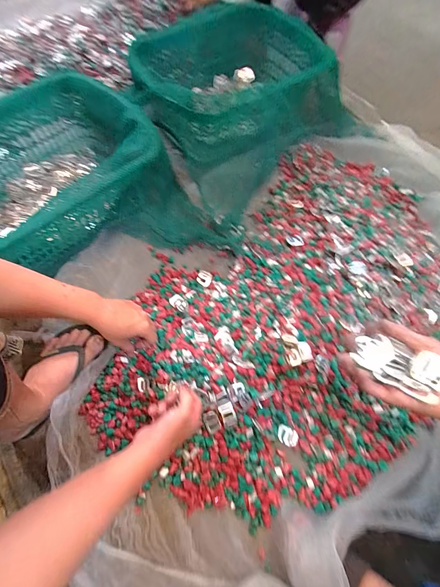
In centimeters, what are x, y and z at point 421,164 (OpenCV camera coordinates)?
(55.7, -35.1, 81.6)

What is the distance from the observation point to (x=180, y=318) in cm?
54.1

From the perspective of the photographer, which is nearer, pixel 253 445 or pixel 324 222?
pixel 253 445

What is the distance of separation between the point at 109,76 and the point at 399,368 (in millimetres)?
1126

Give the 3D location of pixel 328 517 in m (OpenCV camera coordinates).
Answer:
(0.164, 0.342, 0.396)

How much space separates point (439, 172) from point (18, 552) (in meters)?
1.125

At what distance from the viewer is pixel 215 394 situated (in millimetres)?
468

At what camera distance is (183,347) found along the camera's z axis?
1.625ft

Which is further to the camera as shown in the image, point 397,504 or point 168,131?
point 168,131

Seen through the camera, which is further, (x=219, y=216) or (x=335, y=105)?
(x=335, y=105)

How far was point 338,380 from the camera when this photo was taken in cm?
50.6

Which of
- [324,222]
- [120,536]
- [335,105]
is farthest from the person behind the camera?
[335,105]

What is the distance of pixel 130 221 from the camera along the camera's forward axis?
2.146 feet

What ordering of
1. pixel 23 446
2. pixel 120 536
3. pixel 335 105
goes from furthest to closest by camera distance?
pixel 335 105, pixel 23 446, pixel 120 536

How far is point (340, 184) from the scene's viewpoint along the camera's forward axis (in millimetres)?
709

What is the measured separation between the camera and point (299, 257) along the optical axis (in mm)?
636

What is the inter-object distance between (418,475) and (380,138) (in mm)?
877

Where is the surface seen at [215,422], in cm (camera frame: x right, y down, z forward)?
(-0.8, 22.6, 45.7)

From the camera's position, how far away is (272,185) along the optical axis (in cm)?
78.2

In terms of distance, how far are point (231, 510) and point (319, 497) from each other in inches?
5.88

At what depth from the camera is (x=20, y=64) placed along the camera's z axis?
0.931 metres

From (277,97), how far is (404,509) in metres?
0.913

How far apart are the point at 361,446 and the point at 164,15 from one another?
1587 mm
